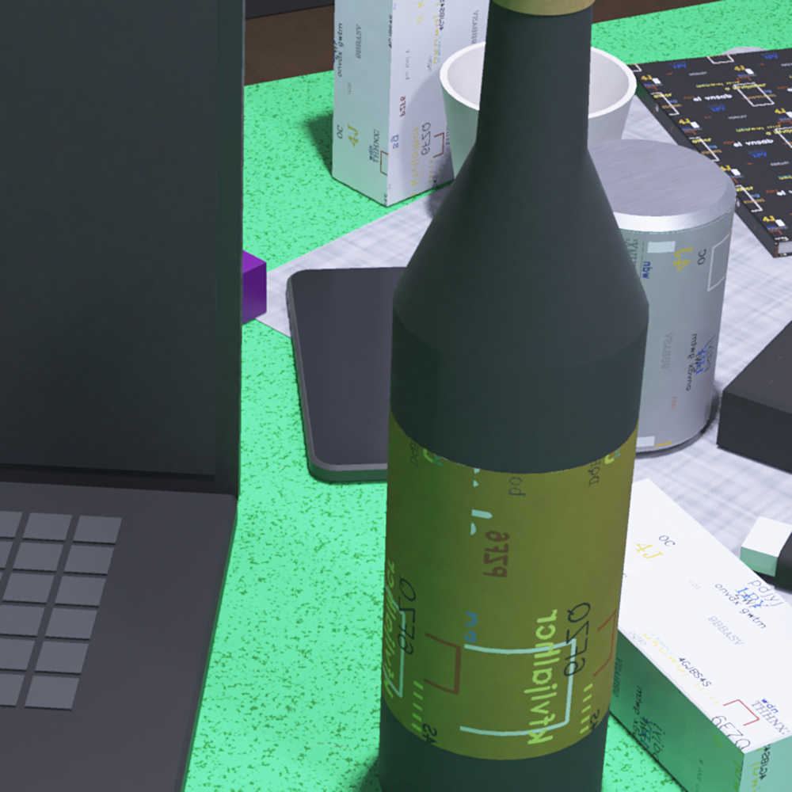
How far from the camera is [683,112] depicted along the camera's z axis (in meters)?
1.211

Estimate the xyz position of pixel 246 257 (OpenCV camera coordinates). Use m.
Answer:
(-0.066, -0.061, 1.036)

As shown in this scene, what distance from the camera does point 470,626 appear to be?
0.720 m

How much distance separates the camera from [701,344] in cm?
94.3

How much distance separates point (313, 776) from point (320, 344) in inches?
10.34

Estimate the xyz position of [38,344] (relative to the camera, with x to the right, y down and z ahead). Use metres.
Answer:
(-0.135, -0.020, 0.889)

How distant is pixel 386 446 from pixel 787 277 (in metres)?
0.243

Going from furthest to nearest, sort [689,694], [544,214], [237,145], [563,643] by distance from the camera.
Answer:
[237,145], [689,694], [563,643], [544,214]

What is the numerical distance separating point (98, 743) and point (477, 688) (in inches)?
5.50

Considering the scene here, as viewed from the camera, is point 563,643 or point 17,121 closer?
point 563,643

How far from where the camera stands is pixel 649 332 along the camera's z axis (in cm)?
92.7

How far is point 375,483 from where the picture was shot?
94.3 centimetres

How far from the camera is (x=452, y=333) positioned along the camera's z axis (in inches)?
26.47

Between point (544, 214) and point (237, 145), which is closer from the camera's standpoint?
point (544, 214)

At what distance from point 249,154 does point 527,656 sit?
0.510m

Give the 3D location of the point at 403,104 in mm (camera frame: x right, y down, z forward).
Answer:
(4, -137, 1112)

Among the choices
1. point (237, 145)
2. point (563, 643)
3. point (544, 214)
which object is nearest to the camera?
point (544, 214)

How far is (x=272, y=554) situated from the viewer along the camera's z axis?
0.901 meters

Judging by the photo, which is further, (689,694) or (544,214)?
(689,694)

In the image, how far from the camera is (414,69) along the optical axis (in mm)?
1107

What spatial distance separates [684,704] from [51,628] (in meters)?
0.226

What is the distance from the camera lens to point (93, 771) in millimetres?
779

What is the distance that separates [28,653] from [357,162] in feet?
1.276
